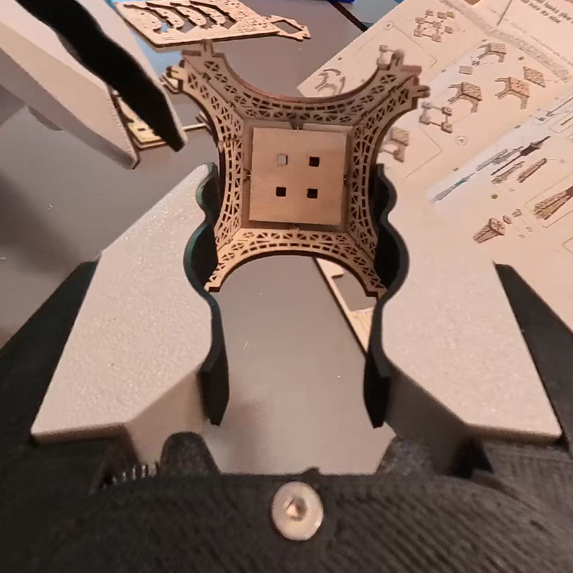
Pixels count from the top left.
Input: Okay, pixel <325, 417> versus pixel <112, 248>: which one's closer to the camera? Tell me briefly.
Output: Pixel <112, 248>.
Input: How far away does pixel <256, 325> sit from the point where this was shot (inches)? Roughly is fine. Tell me briefly.
Output: It's 9 inches away.
Input: Based on this photo, what's the distance between pixel <126, 223> and pixel <325, 417> (inches)? Roughly is fine. Tell me briefly.
Output: roughly 6 inches
